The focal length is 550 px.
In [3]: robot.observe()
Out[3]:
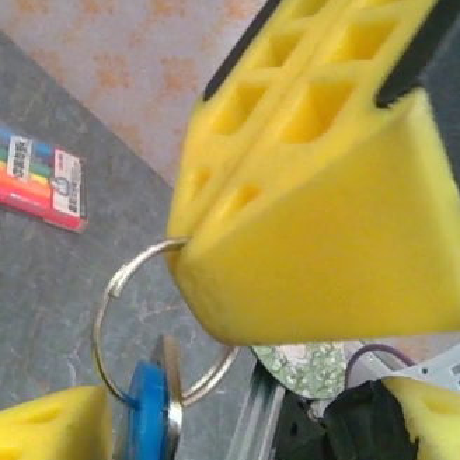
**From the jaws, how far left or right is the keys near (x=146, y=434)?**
It comes to 1.5 centimeters left.

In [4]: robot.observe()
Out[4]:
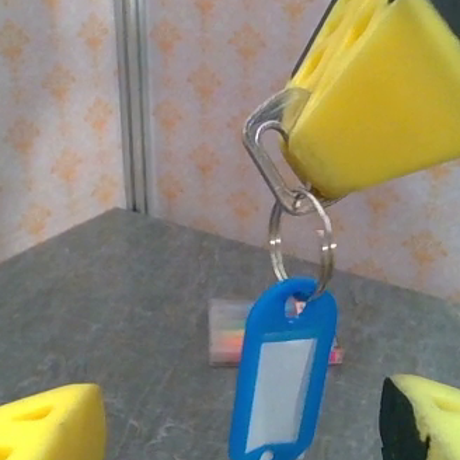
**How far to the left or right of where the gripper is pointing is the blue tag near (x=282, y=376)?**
It's 0.7 centimeters right.

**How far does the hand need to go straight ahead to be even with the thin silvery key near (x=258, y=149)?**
Approximately 3.5 centimeters.

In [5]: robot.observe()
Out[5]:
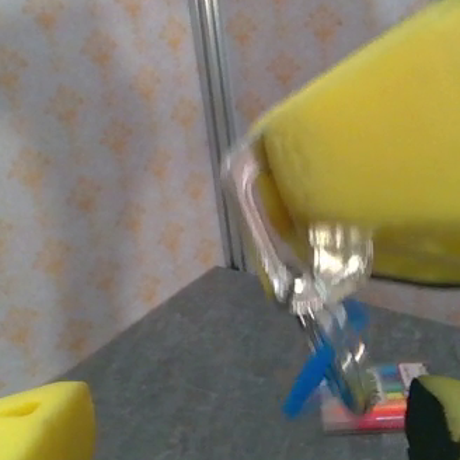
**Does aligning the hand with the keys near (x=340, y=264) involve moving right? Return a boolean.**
True

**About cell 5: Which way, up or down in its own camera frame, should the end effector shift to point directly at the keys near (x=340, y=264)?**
It's up.

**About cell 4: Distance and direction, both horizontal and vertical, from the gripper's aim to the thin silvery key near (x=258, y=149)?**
Slide 0.2 centimeters right and 3.3 centimeters up.

